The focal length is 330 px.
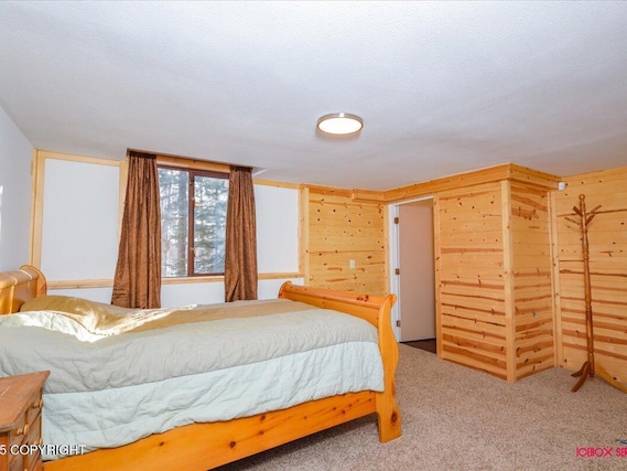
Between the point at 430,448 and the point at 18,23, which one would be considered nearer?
the point at 18,23

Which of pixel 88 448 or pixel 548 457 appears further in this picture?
pixel 548 457

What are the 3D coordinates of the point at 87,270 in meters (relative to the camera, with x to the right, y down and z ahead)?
(-2.13, 0.33, 3.18)

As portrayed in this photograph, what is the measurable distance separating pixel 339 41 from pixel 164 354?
1.70 metres

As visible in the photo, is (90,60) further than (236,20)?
Yes

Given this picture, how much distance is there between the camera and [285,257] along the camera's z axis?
4.34 m

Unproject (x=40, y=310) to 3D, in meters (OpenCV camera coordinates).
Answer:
(-1.51, 0.41, 1.87)

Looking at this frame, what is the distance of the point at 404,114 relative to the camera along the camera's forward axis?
7.24 ft

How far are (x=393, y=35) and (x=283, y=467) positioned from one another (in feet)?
7.91

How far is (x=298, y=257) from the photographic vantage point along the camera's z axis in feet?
14.6

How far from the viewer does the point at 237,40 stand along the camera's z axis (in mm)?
1444

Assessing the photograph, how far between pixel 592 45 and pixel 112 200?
3736mm

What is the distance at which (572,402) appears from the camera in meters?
2.89

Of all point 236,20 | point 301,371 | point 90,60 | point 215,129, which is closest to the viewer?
point 236,20

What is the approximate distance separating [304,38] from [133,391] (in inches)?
70.0

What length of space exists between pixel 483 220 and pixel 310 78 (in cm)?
276

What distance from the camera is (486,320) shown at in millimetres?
3611

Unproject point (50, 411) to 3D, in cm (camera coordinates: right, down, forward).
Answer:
(-114, 76, 146)

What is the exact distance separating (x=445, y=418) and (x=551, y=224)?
8.92 feet

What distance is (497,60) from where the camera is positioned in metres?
1.58

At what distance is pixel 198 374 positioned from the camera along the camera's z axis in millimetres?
1749

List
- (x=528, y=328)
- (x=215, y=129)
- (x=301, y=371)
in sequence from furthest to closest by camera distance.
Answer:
1. (x=528, y=328)
2. (x=215, y=129)
3. (x=301, y=371)

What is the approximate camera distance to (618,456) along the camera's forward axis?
84.4 inches
